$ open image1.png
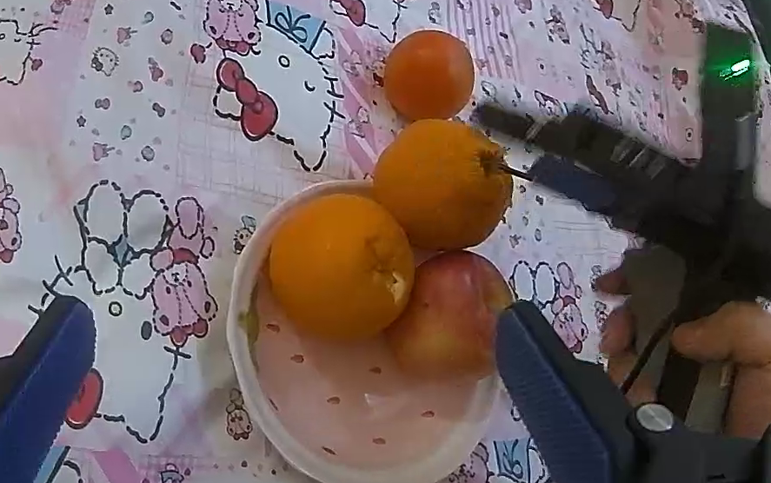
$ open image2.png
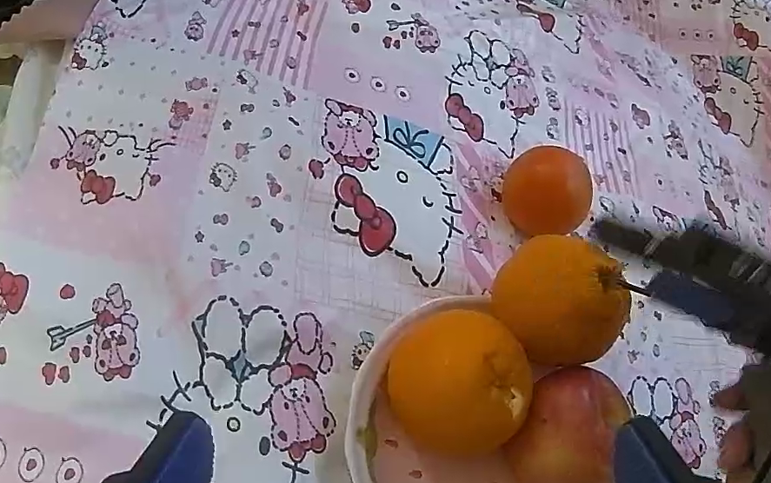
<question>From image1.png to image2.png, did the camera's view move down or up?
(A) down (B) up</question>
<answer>B</answer>
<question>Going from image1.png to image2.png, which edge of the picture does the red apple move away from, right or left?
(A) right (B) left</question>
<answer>B</answer>
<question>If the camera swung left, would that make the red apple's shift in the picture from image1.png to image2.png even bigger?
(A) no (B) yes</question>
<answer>B</answer>
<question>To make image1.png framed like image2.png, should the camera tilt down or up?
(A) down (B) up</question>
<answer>B</answer>
